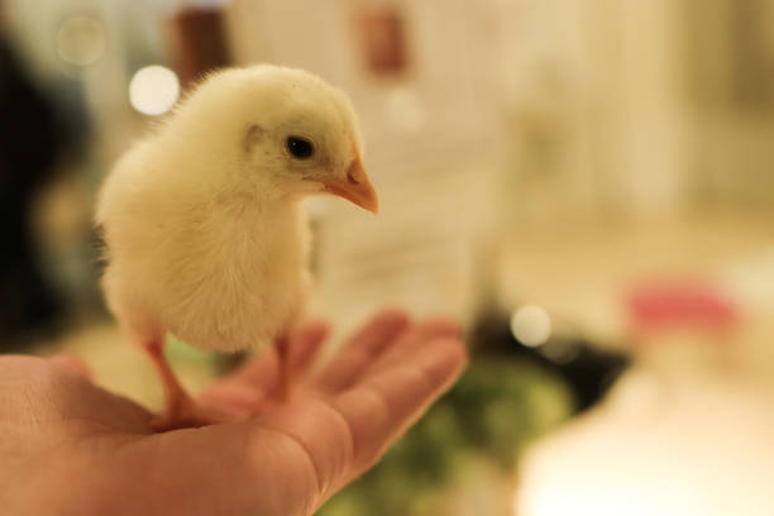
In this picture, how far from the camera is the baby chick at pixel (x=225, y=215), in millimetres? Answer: Roughly 256 millimetres from the viewpoint.
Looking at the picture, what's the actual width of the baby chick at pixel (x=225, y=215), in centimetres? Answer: Roughly 5.2 centimetres.
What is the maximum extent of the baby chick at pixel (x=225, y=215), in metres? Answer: That's around 0.095 metres.
